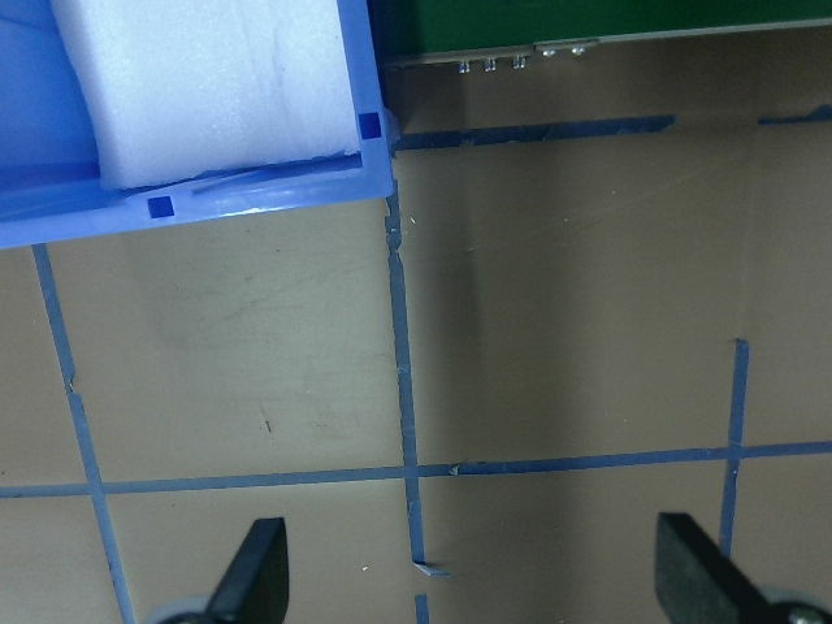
- in-plane offset from the gripper's centerline to the blue bin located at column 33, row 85: 22.0 centimetres left, then 16.1 centimetres up
- remaining end effector advance to the blue bin: 17.7 centimetres
